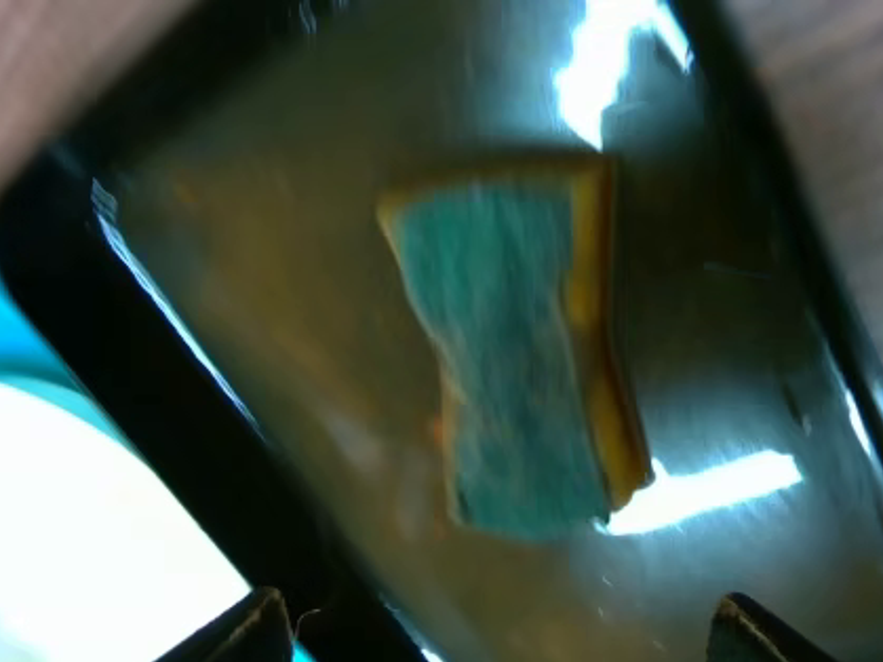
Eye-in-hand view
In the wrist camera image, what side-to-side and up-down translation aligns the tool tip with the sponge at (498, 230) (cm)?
right: 0.0cm, up: 3.8cm
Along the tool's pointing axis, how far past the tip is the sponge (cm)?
7.6cm
